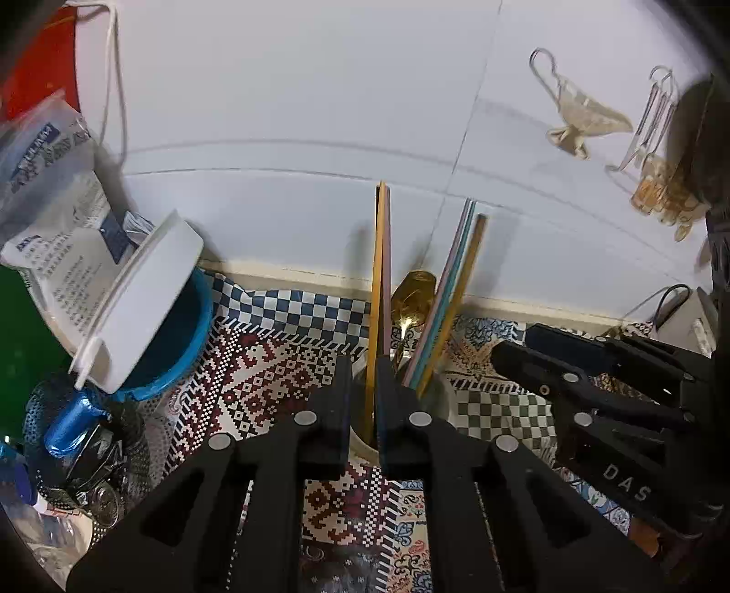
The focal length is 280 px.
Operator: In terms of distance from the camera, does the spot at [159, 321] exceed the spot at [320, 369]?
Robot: No.
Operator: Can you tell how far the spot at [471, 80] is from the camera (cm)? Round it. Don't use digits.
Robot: Fifteen centimetres.
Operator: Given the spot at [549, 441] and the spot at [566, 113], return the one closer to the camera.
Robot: The spot at [566, 113].
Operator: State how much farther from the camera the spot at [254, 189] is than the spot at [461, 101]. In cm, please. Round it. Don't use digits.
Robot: Seven centimetres.
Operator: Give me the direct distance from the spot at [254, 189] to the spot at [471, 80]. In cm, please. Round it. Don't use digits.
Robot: Twenty-two centimetres.
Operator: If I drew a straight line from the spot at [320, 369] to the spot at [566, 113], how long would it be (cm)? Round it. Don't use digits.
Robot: Thirty-five centimetres.
